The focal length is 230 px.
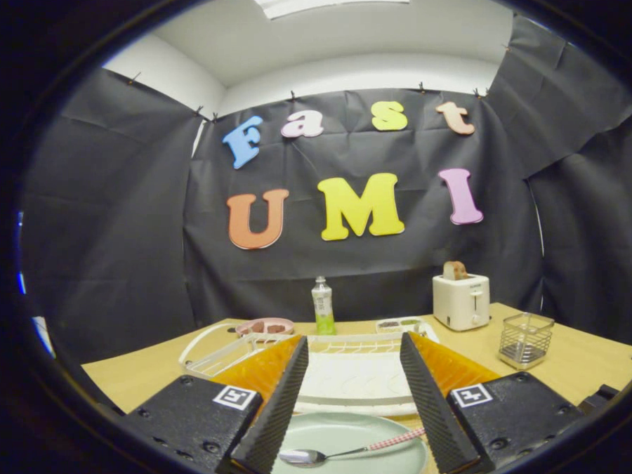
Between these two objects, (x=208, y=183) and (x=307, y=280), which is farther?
(x=208, y=183)

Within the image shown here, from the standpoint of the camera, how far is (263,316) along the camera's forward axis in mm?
915

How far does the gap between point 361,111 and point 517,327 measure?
1.263 metres

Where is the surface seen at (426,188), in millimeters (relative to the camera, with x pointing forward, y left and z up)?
(900, -481, 255)

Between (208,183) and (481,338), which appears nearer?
(481,338)

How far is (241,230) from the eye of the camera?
3.298ft

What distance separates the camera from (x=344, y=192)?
960 millimetres

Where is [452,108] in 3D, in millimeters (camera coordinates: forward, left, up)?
(936, -746, 899)

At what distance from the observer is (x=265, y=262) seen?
3.146 ft

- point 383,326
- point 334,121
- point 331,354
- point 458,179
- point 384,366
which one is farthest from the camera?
point 334,121

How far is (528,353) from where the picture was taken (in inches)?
7.58

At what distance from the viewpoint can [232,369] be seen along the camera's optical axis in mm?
93

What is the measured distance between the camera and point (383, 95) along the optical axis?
1040 mm

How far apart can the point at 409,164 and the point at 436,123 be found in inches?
14.87

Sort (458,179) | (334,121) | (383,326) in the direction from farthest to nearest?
(334,121) → (458,179) → (383,326)

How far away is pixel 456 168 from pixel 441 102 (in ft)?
1.865

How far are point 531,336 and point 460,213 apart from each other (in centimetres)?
76.6

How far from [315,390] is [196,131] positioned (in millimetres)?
1533

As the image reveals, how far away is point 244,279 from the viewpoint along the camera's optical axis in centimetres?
96.0

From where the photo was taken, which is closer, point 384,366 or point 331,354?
point 384,366

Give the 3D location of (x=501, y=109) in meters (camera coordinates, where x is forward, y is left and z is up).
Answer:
(0.754, -1.005, 0.896)

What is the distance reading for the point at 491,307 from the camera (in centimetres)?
61.8

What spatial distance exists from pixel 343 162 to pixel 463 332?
0.911m
